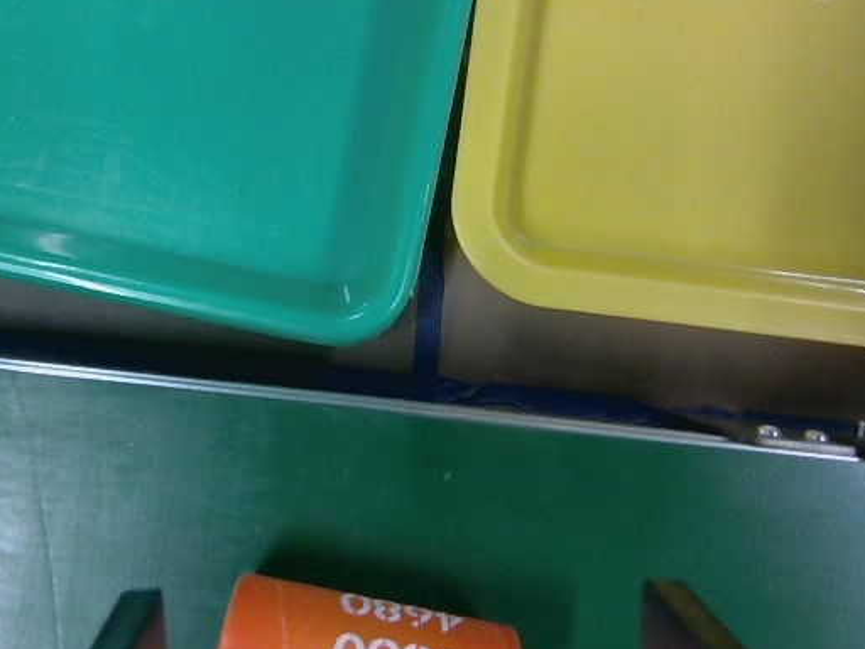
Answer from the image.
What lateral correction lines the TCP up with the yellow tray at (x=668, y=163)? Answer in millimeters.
112 millimeters to the right
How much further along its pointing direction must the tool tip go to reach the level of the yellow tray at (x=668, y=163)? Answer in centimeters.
about 14.9 centimeters
